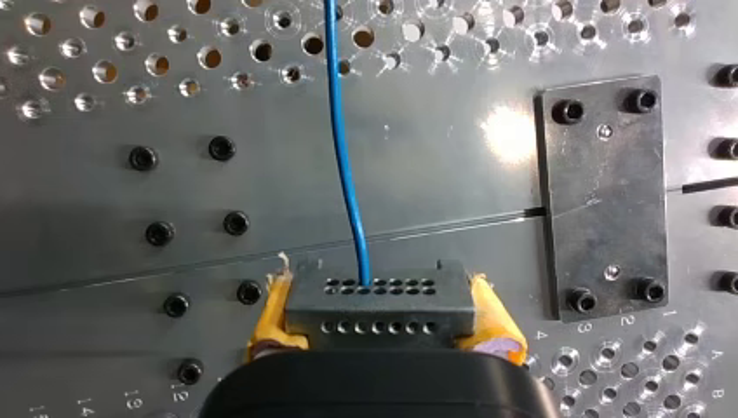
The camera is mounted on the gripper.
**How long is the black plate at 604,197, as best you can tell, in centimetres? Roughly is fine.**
About 10 centimetres.

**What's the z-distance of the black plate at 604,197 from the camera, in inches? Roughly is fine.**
Looks like 9 inches.

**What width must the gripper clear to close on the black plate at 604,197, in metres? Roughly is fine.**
Around 0.05 metres across.

